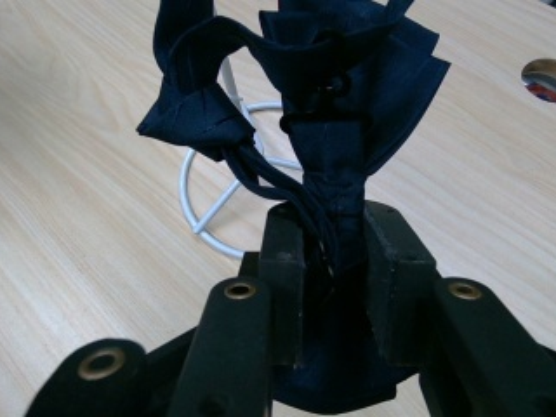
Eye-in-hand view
lens-to-point [28, 228] distance (centimeters) ... 29.7
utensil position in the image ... No utensil in view
pixel of the dark navy cloth pouch ... [337, 112]
